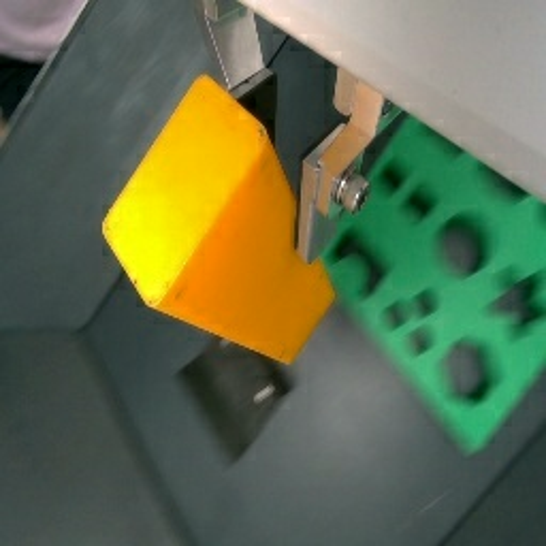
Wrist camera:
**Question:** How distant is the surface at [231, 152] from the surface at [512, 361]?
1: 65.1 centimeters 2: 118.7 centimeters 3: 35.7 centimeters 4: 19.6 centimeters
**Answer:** 3

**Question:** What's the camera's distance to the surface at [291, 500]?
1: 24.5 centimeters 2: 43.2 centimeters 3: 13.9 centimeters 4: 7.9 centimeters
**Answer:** 2

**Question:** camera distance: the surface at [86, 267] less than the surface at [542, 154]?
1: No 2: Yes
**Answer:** 1

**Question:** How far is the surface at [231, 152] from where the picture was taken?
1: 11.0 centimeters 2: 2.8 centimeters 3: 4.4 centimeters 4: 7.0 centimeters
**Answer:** 1

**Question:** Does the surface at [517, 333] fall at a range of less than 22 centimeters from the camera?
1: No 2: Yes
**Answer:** 1

